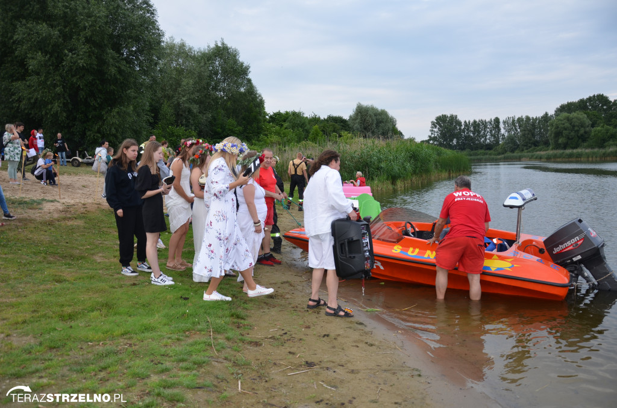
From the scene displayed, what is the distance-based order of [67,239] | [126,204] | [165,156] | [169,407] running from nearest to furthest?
[169,407] → [126,204] → [67,239] → [165,156]

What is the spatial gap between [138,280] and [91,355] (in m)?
2.24

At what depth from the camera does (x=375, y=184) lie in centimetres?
2205

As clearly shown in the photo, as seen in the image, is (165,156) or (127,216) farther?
(165,156)

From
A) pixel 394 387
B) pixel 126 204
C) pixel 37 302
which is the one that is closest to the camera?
pixel 394 387

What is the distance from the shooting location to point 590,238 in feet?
20.0

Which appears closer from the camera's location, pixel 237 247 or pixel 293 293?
pixel 237 247

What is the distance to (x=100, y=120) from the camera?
24.3 meters

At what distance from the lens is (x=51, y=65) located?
22656mm

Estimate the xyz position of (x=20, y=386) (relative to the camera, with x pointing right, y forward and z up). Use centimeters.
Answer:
(-200, 300, -127)

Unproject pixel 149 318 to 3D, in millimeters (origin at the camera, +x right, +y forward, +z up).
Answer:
(-1621, 4398, -1172)

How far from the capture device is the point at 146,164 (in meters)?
5.62

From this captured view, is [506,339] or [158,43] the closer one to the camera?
[506,339]

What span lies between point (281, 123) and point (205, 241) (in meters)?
49.8

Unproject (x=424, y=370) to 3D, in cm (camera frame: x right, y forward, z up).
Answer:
(110, 408, -158)

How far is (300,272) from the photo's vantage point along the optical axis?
308 inches

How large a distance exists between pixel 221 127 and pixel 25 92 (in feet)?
75.5

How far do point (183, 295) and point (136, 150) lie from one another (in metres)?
1.95

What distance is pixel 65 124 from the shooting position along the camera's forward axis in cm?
2427

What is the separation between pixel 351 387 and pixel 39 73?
2588cm

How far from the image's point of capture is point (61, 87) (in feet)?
75.0

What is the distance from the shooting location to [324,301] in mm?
5555

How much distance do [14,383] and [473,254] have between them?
5340mm
